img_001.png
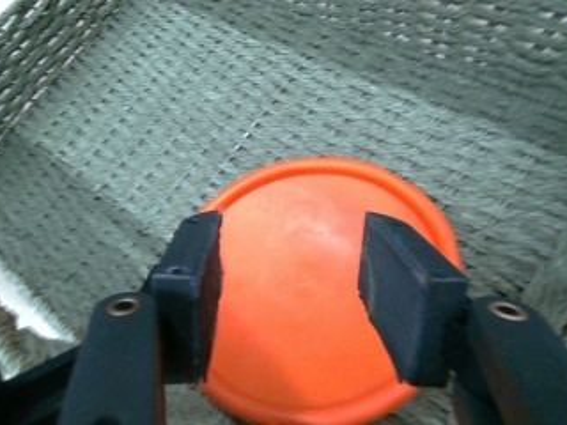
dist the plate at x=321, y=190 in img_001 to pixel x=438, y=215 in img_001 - 2.5 in
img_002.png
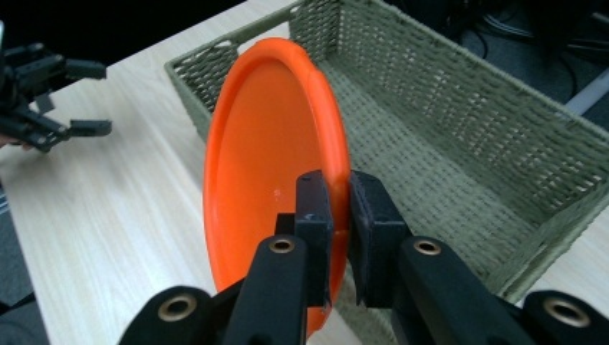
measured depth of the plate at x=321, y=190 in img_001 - 8.8 in
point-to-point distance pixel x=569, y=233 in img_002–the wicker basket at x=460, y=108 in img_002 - 7.4 in
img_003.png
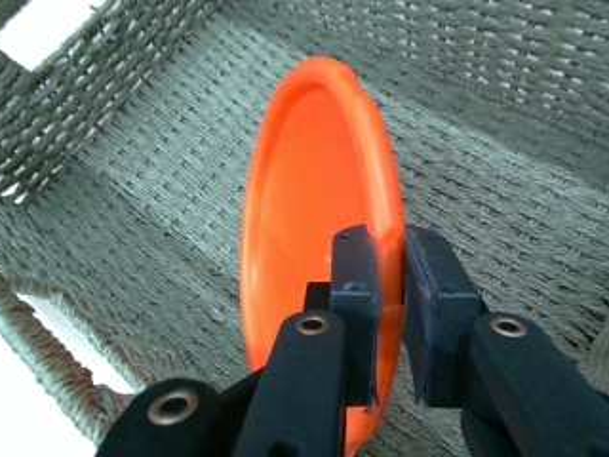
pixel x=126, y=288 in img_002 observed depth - 13.5 in
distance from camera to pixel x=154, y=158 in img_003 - 12.9 in
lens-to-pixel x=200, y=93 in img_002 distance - 15.7 in
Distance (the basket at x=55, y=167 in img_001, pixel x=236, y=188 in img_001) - 6.5 in
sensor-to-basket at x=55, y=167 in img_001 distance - 11.4 in
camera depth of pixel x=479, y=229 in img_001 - 8.6 in
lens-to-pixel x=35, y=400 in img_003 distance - 11.3 in
